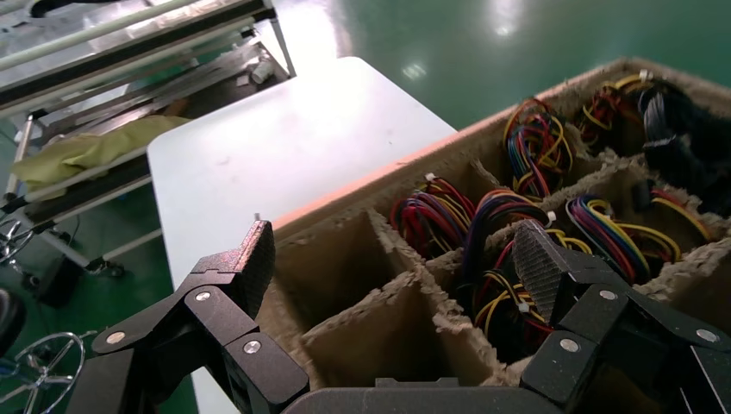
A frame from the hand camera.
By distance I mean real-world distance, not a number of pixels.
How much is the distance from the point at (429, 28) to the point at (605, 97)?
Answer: 101.1in.
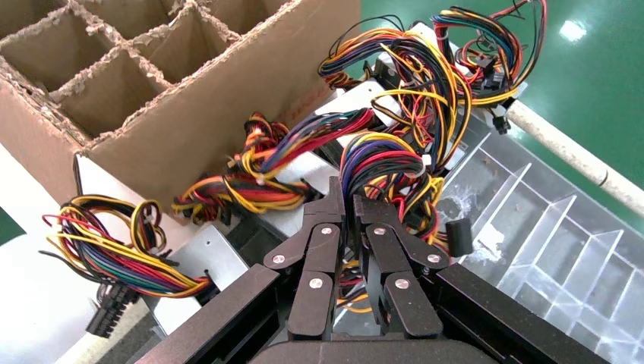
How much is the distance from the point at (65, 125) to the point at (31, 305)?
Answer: 12.8in.
